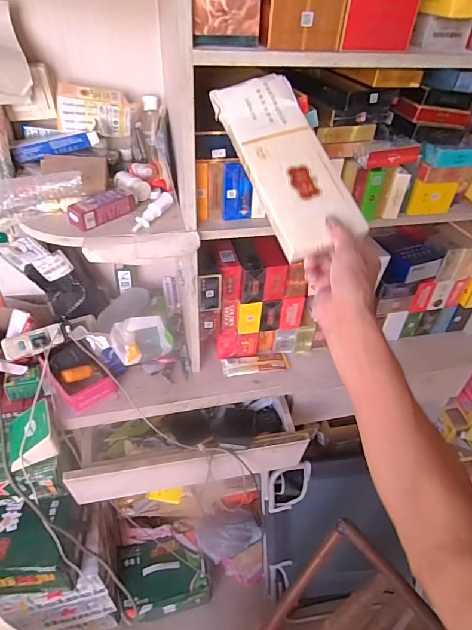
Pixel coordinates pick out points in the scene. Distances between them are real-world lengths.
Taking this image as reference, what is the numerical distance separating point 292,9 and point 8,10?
1.577 feet

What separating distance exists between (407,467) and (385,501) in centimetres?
5.1

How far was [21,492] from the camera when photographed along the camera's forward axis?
0.811m

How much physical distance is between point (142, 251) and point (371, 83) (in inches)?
17.87

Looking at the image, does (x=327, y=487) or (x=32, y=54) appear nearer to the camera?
(x=32, y=54)

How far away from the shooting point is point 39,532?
888 mm

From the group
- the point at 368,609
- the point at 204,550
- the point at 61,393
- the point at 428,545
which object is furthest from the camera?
the point at 204,550

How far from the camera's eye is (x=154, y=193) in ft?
2.552

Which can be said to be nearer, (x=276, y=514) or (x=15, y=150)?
(x=15, y=150)

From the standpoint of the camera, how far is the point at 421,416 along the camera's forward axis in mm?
429

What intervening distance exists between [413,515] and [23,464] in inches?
27.90

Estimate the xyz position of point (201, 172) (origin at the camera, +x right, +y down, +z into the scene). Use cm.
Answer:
(-5.9, -24.0, 67.8)

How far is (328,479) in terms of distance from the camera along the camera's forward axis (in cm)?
116.8

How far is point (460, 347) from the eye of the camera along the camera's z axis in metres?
1.066

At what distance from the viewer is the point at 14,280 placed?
0.971 m

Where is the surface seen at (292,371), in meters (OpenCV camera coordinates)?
(0.132, 0.132, 0.942)

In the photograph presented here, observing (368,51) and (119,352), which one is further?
(119,352)

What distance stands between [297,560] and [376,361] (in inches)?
40.70

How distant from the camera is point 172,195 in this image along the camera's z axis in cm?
74.7

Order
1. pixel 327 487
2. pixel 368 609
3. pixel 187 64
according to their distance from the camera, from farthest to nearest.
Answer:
pixel 327 487, pixel 368 609, pixel 187 64

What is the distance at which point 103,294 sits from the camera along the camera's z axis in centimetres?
101.1

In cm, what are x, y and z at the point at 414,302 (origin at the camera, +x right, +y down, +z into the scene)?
(43.4, -3.0, 97.6)

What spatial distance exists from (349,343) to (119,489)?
0.641m
